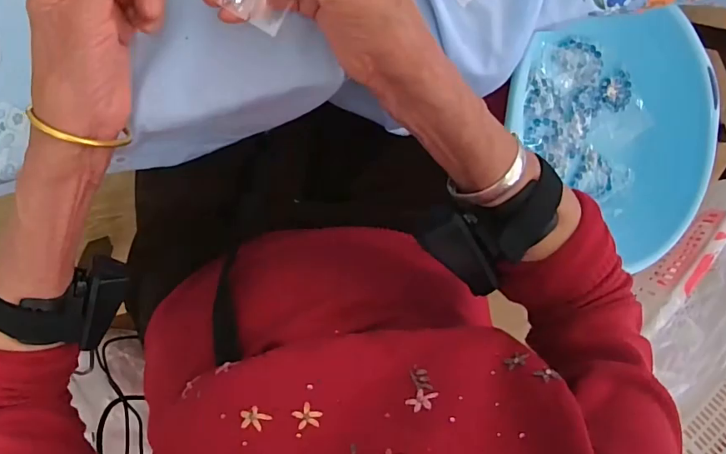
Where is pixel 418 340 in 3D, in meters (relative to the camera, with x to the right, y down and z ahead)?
(0.037, 0.068, 0.307)

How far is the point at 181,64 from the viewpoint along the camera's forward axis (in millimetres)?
286

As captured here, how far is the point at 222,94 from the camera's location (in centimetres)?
29.6

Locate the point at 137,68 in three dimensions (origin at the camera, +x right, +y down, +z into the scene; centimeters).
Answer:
(-13.7, -9.8, 28.2)

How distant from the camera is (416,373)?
11.17 inches

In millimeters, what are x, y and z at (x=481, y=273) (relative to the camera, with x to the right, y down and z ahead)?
(80, 31, 332)

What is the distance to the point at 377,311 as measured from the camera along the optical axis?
376mm

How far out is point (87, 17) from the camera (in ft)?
0.660

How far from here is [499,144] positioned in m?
0.280

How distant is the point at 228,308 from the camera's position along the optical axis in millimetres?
376

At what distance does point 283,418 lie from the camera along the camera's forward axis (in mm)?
261

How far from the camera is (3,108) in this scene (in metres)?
0.268
